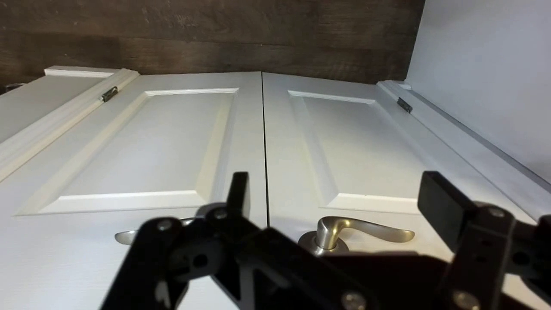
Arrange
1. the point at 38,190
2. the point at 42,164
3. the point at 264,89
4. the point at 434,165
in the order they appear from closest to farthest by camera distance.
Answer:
the point at 38,190
the point at 42,164
the point at 434,165
the point at 264,89

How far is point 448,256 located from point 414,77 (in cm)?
96.7

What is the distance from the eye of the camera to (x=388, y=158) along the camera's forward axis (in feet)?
2.25

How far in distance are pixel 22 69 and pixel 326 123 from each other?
1.16 metres

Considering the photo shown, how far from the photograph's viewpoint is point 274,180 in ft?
1.78

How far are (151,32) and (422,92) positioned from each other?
1019 millimetres

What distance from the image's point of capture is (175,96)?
3.194 feet

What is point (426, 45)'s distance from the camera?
1.15 meters

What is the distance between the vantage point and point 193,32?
3.805 ft

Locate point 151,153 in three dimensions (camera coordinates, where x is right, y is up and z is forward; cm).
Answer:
(-25.4, 0.4, 63.6)

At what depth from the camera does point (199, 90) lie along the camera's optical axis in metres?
1.02

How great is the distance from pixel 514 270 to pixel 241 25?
118.6 cm

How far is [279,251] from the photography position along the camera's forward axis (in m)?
0.09

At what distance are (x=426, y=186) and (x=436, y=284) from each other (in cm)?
7.8

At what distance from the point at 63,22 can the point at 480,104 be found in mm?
1372

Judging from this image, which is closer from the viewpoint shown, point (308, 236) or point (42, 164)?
point (308, 236)

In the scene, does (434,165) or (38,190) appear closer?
(38,190)

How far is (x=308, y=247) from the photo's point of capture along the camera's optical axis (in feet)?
1.28

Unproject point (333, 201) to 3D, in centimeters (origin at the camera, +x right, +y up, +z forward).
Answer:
(9.2, -7.5, 52.1)

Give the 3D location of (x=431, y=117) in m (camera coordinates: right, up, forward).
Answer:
(0.460, 0.113, 0.943)

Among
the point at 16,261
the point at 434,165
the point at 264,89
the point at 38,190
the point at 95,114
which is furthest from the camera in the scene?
the point at 264,89

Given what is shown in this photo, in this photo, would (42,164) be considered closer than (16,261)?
No

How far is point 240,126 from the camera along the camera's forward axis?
747 mm
